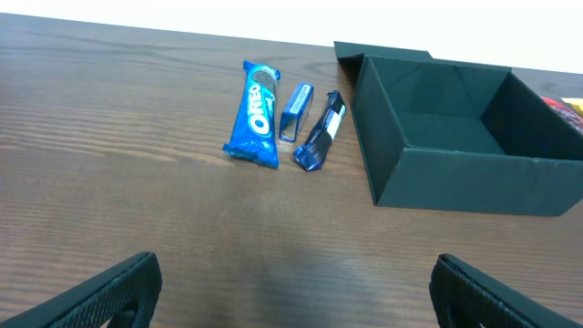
Could you estimate how far the Oreo pack is from the gripper's fingertips in each direction? Please give signed x, y, z in inches, where the axes are x forward, y left, z up. (9.1, 1.7, 3.5)
